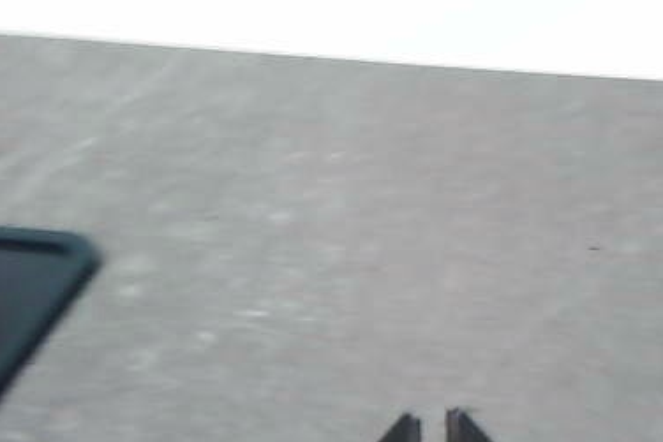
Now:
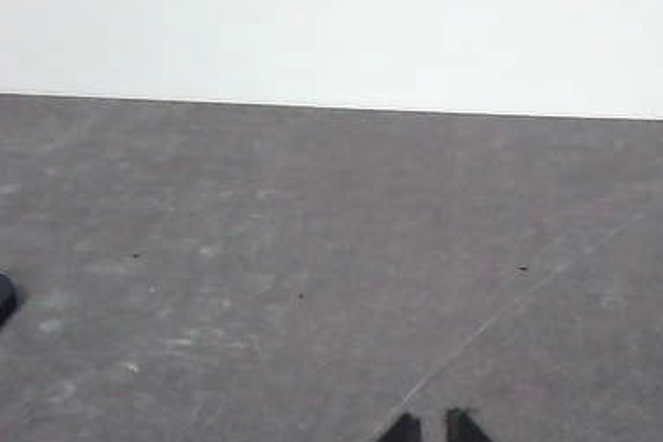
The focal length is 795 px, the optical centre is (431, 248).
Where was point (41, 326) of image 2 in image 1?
[121, 291]
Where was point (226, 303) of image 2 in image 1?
[297, 274]
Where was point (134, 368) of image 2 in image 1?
[210, 340]
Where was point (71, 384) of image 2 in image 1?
[151, 354]
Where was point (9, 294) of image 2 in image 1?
[89, 257]
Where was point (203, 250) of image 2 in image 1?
[275, 217]
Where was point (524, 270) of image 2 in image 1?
[595, 250]
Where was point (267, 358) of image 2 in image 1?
[336, 334]
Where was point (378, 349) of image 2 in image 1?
[445, 330]
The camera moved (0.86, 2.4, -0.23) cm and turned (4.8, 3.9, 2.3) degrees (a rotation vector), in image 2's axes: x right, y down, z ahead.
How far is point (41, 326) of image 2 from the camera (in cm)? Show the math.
Match in image 1: (121, 291)
Lens distortion: small
Corrected for the turn = (121, 291) rotated by (-4.8, -3.9, -2.3) degrees = (57, 375)
Shift in y = 375 − 326 = 49 px
Pixels from centre = 375 − 248 = 127 px
Depth = (focal length × move down − pixels from centre × move ahead) ÷ shift = (795 × 2.4 − 127 × (-0.23)) ÷ 49 = (1908 − (-29.21)) ÷ 49 = 1937.21 ÷ 49 = 39.5 cm
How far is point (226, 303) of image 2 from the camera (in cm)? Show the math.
Match in image 1: (297, 274)
Lens distortion: small
Corrected for the turn = (297, 274) rotated by (-4.8, -3.9, -2.3) degrees = (242, 348)
Shift in y = 348 − 303 = 45 px
Pixels from centre = 348 − 248 = 100 px
Depth = (focal length × move down − pixels from centre × move ahead) ÷ shift = (795 × 2.4 − 100 × (-0.23)) ÷ 45 = (1908 − (-23)) ÷ 45 = 1931 ÷ 45 = 42.9 cm
